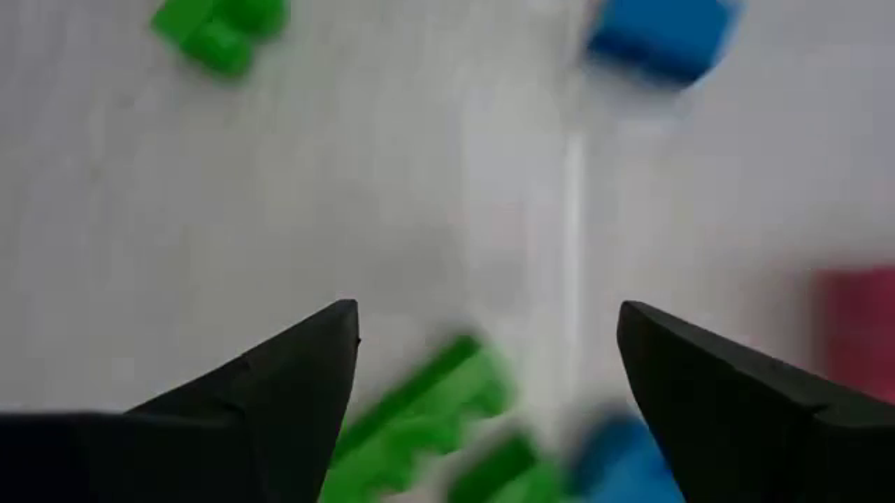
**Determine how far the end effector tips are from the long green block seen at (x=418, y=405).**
14.0 cm

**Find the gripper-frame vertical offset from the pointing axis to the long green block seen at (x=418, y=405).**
down: 10.1 cm

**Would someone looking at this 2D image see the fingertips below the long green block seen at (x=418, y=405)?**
no

